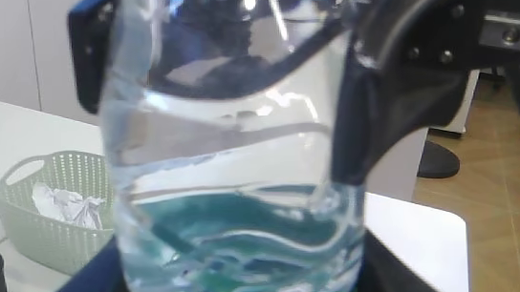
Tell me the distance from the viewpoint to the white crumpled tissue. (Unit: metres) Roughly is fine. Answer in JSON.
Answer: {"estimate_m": 0.60}
